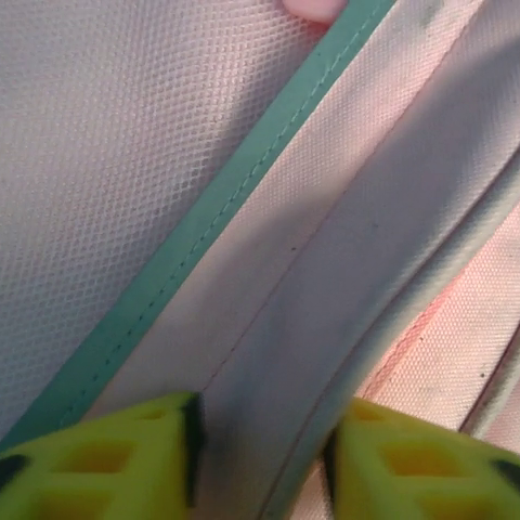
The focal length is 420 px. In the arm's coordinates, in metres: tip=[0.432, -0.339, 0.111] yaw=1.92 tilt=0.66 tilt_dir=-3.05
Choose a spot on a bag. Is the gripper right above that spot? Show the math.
Bag: at (69, 163)
Spot straight below the gripper: (258, 414)
Offset right in the picture ≈ -0.042 m
Offset up in the picture ≈ 0.052 m
Picture right, in the arm's axes = (cos(yaw), sin(yaw)) = (cos(1.92), sin(1.92)) = (-0.342, 0.940)
Picture up, in the arm's axes = (-sin(yaw), cos(yaw)) = (-0.940, -0.342)
Move = offset right × picture right + offset up × picture up = -0.042 × (-0.342, 0.940) + 0.052 × (-0.940, -0.342) = (-0.035, -0.057) m
Goal = tip + move = (0.432, -0.339) + (-0.035, -0.057) = (0.397, -0.396) m
Distance to move = √((-0.035)² + (-0.057)²) = 0.067 m
Lined up (within 0.02 m)? 0.067 ≥ 0.02, so no
